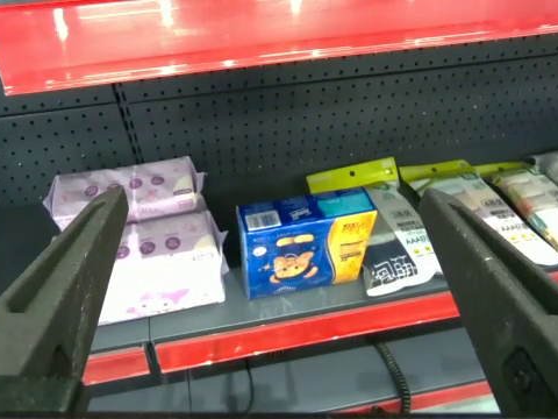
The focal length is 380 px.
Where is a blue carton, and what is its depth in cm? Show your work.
Position in the image: (306, 243)
Endpoints: (242, 252), (372, 232)
Size in pixels = sqrt((372 - 242)**2 + (252 - 232)**2) = 132 px
True size ~ 16.5 cm
Distance from the camera = focal length * true size / size in pixels = 380 * 16.5 / 132 = 47.5 cm
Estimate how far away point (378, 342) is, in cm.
89.9
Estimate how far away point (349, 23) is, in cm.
20.5
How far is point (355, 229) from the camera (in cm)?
46.3
